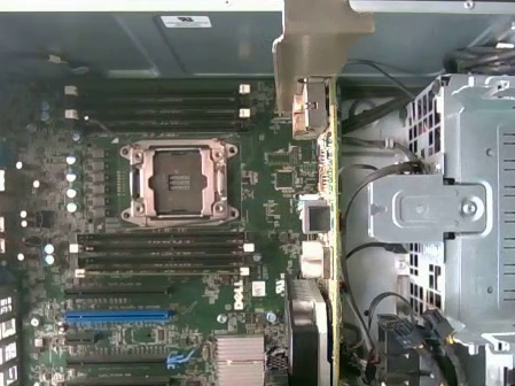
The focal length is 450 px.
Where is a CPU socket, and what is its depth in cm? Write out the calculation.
Position in the image: (179, 183)
Edge pixels: (131, 183), (227, 182)
Span in the image = sqrt((227 - 131)^2 + (183 - 182)^2) = 96 px
Physical span ≈ 8.3 cm
Distance from the camera = focal length * physical span / span in the image = 450 * 8.3 / 96 = 38.9 cm
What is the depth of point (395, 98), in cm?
41.5
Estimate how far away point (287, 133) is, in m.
0.400
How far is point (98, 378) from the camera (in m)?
0.397
